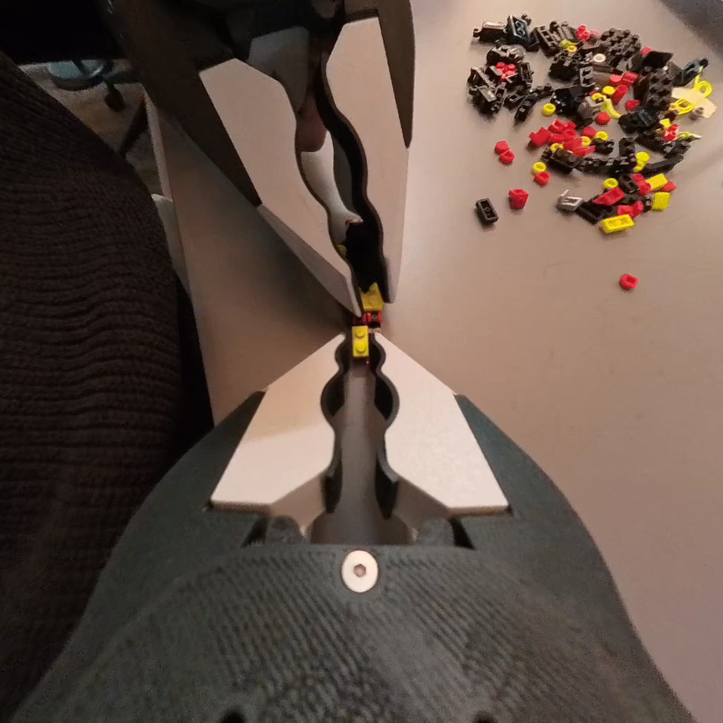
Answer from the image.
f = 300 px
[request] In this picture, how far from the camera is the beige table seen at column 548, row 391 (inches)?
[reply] I'd estimate 6.2 inches.
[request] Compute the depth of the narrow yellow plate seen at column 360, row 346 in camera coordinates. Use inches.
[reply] It's 6.0 inches away.
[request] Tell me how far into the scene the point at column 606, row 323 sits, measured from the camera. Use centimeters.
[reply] About 16.9 centimeters.
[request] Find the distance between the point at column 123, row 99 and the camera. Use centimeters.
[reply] The camera is 119.2 centimeters from the point at column 123, row 99.
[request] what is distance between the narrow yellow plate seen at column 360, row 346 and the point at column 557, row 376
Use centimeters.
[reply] It comes to 10.5 centimeters.
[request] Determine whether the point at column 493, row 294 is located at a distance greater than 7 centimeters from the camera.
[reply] Yes
